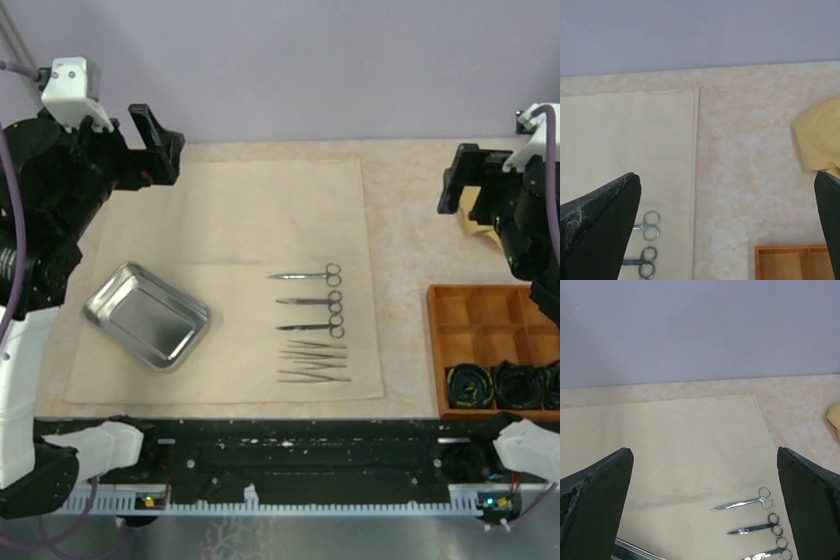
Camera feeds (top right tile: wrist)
**Question:** Depth of the table near 745,141 from the viewer in m? Roughly is fine.
**Answer:** 0.63 m

**Question:** Depth of the spot at pixel 669,229 from the viewer in m? Roughly is fine.
**Answer:** 0.56 m

**Question:** Depth of the spot at pixel 680,117 from the viewer in m? Roughly is fine.
**Answer:** 0.68 m

